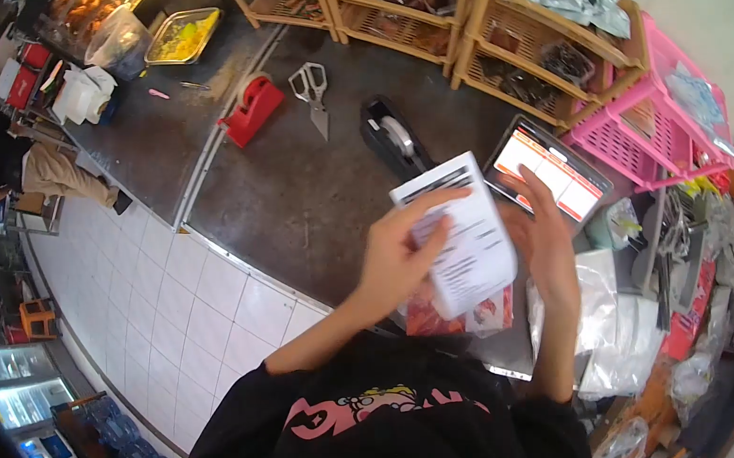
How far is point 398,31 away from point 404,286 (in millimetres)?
627

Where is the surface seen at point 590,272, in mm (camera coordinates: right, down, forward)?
(489, 110, 495)

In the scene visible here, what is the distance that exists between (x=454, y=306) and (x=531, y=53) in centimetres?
50.1

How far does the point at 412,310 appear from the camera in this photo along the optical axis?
0.427 metres

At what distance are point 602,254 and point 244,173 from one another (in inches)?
33.34

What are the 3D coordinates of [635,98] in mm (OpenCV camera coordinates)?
(441, -205, 283)

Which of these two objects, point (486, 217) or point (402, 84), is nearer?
point (486, 217)

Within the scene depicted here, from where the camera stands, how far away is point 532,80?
52.1 centimetres

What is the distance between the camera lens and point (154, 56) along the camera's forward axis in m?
0.671

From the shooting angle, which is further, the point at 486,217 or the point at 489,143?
the point at 489,143

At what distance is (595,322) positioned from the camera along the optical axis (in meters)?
0.490

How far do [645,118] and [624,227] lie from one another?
232 millimetres

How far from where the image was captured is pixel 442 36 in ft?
1.702

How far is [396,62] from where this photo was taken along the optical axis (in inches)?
23.73

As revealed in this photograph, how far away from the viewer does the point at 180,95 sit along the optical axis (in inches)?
26.35

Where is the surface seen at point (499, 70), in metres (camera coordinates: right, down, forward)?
(0.306, -0.367, 0.548)

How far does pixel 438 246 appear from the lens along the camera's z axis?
249 mm

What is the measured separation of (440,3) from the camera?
41.5 cm

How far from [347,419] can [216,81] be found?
2.693ft

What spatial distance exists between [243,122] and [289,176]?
6.54 inches
